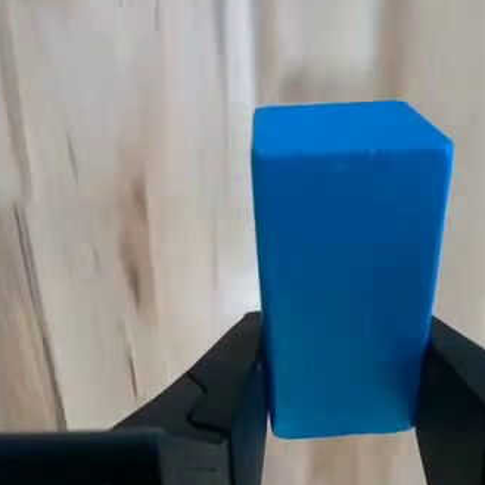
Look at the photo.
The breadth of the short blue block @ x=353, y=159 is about 29mm.
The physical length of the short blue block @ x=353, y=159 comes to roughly 64mm.
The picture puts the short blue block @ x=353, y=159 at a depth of 69mm.
